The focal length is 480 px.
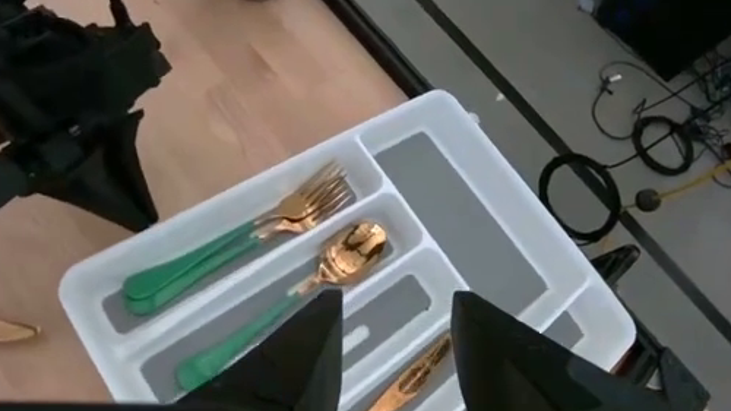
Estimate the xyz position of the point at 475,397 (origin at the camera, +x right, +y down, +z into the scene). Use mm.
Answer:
(21, 36, 89)

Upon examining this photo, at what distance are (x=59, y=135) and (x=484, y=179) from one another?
367 mm

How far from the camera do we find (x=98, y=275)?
0.33m

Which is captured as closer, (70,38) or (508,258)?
(70,38)

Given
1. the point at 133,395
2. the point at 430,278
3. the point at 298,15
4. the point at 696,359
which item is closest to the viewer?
the point at 133,395

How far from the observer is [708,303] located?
161.3 centimetres

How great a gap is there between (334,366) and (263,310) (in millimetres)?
313

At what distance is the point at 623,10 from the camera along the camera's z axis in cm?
210.4

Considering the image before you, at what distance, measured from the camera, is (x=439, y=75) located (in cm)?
176.0

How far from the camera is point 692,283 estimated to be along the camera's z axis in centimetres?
163.3

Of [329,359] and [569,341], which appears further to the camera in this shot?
[569,341]

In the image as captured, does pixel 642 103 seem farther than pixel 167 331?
Yes

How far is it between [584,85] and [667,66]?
1.479 feet

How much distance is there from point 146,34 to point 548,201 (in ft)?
4.93

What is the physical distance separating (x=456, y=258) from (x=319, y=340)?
15.48 inches

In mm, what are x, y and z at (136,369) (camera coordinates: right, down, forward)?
(-166, 119, 333)

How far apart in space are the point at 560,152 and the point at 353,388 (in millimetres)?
1588

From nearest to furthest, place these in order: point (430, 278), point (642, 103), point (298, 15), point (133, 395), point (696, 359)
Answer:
point (133, 395) → point (430, 278) → point (298, 15) → point (696, 359) → point (642, 103)

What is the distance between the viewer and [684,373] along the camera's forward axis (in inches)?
17.54

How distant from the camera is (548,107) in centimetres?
183.2

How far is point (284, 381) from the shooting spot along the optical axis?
0.203 ft

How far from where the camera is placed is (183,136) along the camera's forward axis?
17.07 inches

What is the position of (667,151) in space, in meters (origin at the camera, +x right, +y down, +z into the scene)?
(1.187, -0.211, 1.892)
